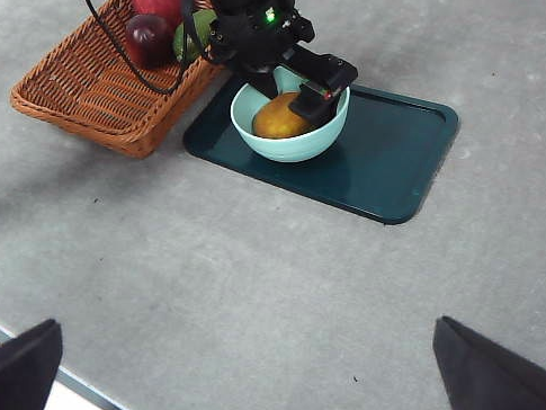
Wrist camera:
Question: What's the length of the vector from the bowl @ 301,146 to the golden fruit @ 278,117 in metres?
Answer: 0.047 metres

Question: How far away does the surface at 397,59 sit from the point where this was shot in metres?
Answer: 0.618 metres

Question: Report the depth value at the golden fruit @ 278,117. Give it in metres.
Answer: 0.512 metres

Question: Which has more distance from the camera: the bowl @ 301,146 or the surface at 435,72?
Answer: the surface at 435,72

